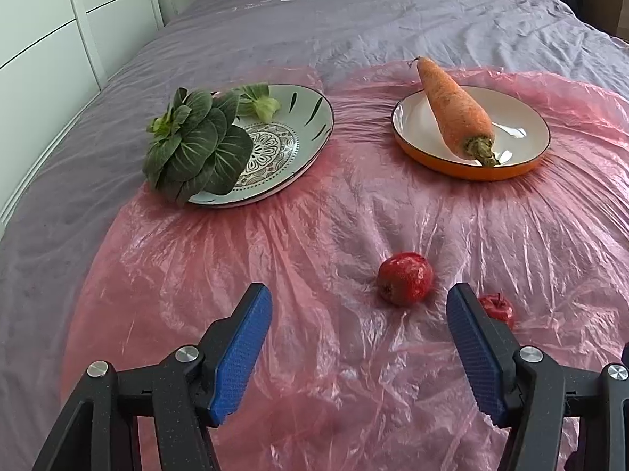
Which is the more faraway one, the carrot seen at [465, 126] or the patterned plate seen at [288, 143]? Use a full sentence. Comparing the carrot seen at [465, 126] with the patterned plate seen at [288, 143], the object at greater depth is the patterned plate.
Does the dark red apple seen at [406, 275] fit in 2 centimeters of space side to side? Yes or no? No.
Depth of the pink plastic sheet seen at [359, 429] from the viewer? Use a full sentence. From the viewpoint of this photo, the pink plastic sheet seen at [359, 429] is 14.7 centimeters away.
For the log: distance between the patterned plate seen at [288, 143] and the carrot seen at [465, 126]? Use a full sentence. From the patterned plate seen at [288, 143] to the carrot seen at [465, 126] it is 18.6 centimeters.
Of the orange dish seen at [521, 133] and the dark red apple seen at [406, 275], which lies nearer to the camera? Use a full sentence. Of the orange dish seen at [521, 133] and the dark red apple seen at [406, 275], the lower depth value goes to the dark red apple.
